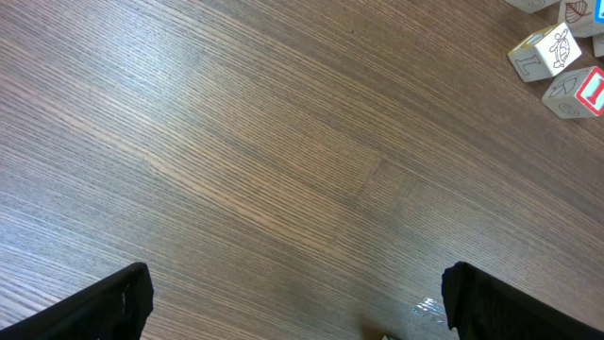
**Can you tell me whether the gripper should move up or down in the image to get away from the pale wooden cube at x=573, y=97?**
Down

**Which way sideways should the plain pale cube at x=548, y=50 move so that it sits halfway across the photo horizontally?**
Left

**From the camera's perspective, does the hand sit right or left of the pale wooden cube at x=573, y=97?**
Left

